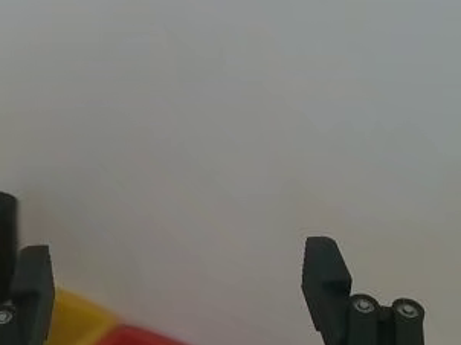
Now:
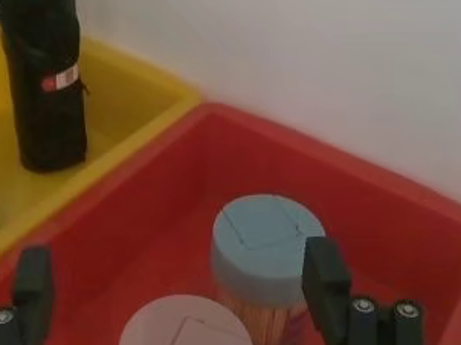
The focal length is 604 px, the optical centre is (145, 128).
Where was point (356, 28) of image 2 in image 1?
[224, 274]
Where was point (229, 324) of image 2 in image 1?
out of view
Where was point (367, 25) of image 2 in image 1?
[230, 272]
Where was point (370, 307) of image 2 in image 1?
on the gripper
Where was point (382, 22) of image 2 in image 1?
[240, 270]
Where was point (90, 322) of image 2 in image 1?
out of view
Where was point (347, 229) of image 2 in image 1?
out of view
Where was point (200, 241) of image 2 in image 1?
out of view
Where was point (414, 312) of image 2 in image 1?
on the gripper
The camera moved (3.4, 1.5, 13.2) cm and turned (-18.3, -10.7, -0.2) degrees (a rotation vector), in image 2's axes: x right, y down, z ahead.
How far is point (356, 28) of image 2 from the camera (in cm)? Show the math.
In image 1: (224, 274)
Lens distortion: small
Without the rotation = (224, 274) rotated by (18.3, 10.7, 0.2) degrees = (340, 80)
Shift in y = 80 - 28 = 52 px
Pixels from centre = 80 - 128 = -48 px
Depth = (focal length × move down - pixels from centre × move ahead) / shift = (604 × 1.5 - (-48) × 13.2) / 52 = (906 - (-633.6)) / 52 = 1539.6 / 52 = 29.6 cm
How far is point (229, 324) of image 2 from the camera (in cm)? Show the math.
In image 1: out of view, so can't triangulate
Estimated depth ≈ 22.2 cm
